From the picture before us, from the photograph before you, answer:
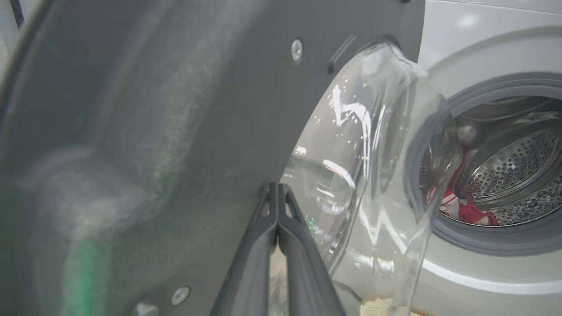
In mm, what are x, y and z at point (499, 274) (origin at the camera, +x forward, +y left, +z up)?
(380, -416, -229)

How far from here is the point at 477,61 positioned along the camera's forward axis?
30.3 cm

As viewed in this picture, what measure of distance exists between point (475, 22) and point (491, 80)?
0.087 meters

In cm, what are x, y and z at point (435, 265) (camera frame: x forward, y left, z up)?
(43.6, -32.4, -23.5)

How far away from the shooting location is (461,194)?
17.13 inches

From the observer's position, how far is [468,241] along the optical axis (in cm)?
39.6

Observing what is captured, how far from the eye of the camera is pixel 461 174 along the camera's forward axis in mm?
425

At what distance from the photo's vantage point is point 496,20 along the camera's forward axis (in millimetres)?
272

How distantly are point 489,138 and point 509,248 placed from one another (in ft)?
0.661

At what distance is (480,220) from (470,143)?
0.164m

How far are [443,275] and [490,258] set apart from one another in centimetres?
9.3

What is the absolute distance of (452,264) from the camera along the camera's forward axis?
0.421 m

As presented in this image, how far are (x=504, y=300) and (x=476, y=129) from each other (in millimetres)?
336

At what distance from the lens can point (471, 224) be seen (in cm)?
40.4

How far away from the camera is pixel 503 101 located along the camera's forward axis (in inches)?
12.59

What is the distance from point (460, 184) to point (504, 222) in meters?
0.101

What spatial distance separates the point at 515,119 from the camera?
0.333 m

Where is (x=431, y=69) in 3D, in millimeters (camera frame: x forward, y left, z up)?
(333, -240, 134)
